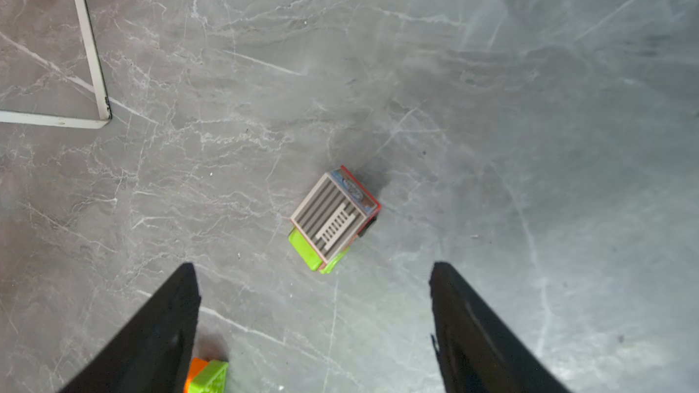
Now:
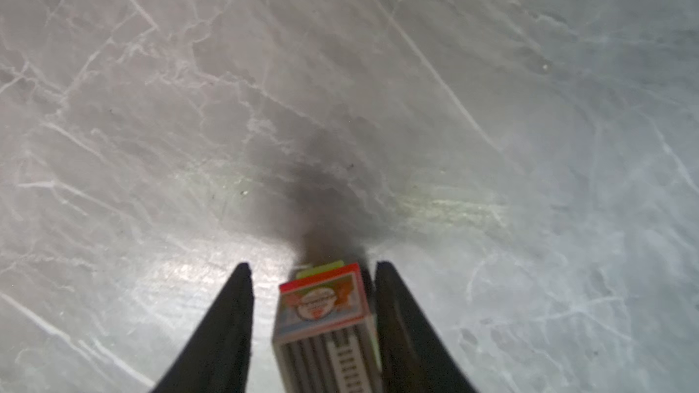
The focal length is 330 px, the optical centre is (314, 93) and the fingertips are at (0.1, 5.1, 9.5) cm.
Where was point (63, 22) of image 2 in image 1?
[129, 144]
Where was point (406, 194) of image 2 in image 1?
[275, 126]
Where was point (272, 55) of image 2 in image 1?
[199, 103]
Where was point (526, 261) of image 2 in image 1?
[349, 122]
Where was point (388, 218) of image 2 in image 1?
[273, 145]
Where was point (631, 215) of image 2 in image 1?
[391, 58]
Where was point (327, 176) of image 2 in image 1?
[239, 142]
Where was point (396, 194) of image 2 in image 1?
[271, 130]
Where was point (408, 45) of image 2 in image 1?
[245, 59]
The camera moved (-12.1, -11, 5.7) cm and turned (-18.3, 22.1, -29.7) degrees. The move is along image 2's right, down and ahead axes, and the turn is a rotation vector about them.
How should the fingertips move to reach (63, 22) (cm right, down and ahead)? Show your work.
In image 1: (129, 144)
Lens distortion: small
With the camera's turn undone = (129, 144) rotated by (18.3, -22.1, 29.7) degrees = (-84, -151)
Parallax in y = -151 - 22 = -173 px
Pixels from centre = -151 - 93 = -244 px
Depth = (focal length * move down - pixels from centre * move ahead) / parallax = (330 * (-11) - (-244) * 5.7) / (-173) = (-3630 - (-1390.8)) / (-173) = -2239.2 / (-173) = 12.9 cm
Right of the camera: about -9.8 cm
Down from the camera: about -2.6 cm
Offset = (right, down, depth) - fingertips = (-9.8, -2.6, 12.9) - (0.1, 5.1, 9.5) = (-9.9, -7.7, 3.4) cm
Would the fingertips close on that exact spot? no
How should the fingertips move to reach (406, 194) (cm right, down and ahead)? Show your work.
In image 1: (275, 126)
Lens distortion: small
With the camera's turn undone = (275, 126) rotated by (18.3, -22.1, 29.7) degrees = (150, -45)
Parallax in x = 150 - 406 = -256 px
Pixels from centre = 150 - 314 = -164 px
Depth = (focal length * move right - pixels from centre * move ahead) / parallax = (330 * (-12.1) - (-164) * 5.7) / (-256) = (-3993 - (-934.8)) / (-256) = -3058.2 / (-256) = 11.9 cm
Right of the camera: about 3.3 cm
Down from the camera: about 3.4 cm
Offset = (right, down, depth) - fingertips = (3.3, 3.4, 11.9) - (0.1, 5.1, 9.5) = (3.2, -1.7, 2.4) cm
Would the fingertips close on that exact spot? no
